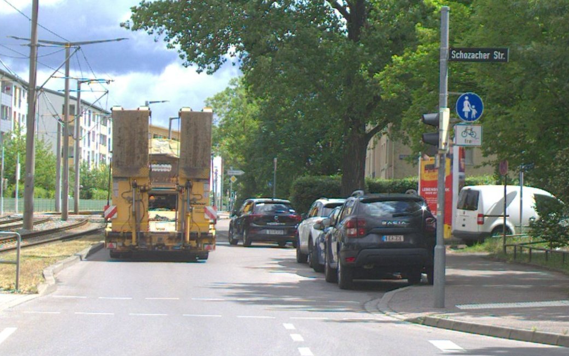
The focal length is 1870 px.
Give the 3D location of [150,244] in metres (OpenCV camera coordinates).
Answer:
(-3.02, 1.50, 42.20)

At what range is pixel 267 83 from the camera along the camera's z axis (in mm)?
64672

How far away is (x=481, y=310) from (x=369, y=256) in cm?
663

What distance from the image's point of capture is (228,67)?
66369 mm

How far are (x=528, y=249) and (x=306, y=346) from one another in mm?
26790

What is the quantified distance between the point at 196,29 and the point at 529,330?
44076mm

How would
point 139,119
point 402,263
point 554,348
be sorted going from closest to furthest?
1. point 554,348
2. point 402,263
3. point 139,119

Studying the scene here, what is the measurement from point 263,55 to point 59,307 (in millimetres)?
38769

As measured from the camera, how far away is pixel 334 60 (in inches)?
2505

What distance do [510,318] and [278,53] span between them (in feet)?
139

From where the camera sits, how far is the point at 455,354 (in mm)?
18988

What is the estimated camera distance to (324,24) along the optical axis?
63.6 m

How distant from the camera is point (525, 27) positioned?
103 ft

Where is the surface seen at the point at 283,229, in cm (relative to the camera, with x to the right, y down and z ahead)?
(-1, 149, 5461)

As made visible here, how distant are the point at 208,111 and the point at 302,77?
2609 centimetres

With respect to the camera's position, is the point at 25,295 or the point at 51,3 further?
the point at 51,3

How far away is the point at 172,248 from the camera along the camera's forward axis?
42.5 metres

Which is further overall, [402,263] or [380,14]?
[380,14]

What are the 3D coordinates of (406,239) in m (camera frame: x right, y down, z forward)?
(2.08, 1.04, 32.00)

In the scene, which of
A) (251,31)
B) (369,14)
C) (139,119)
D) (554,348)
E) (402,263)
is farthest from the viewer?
(369,14)

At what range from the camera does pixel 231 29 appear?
62368 millimetres

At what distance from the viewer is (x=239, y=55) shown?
6600 centimetres
